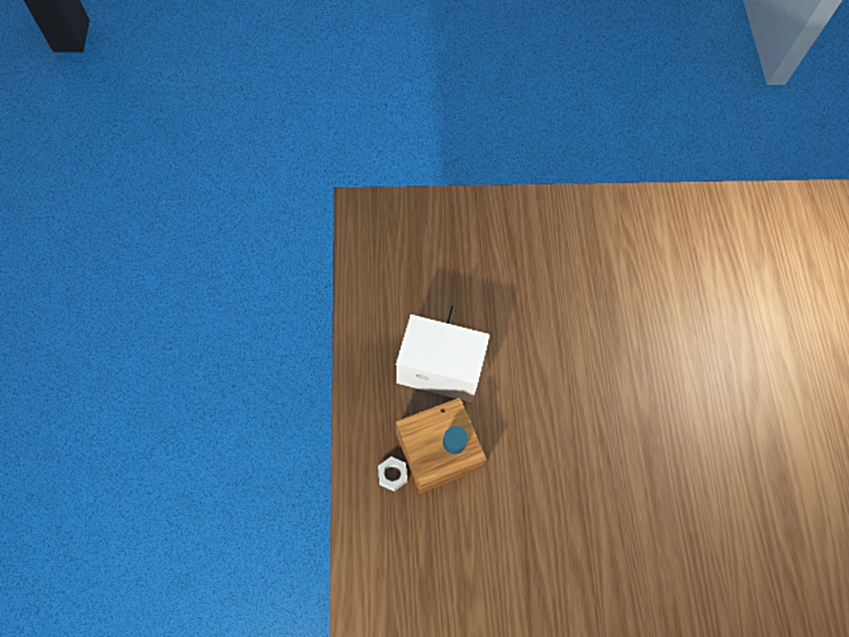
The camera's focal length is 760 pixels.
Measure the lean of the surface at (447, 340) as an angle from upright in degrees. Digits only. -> 90
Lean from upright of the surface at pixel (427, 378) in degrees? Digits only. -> 1
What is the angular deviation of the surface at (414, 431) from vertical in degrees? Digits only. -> 90
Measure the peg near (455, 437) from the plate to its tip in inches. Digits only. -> 1.1
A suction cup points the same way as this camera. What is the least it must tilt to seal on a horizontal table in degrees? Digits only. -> 24
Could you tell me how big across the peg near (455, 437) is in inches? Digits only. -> 1.3
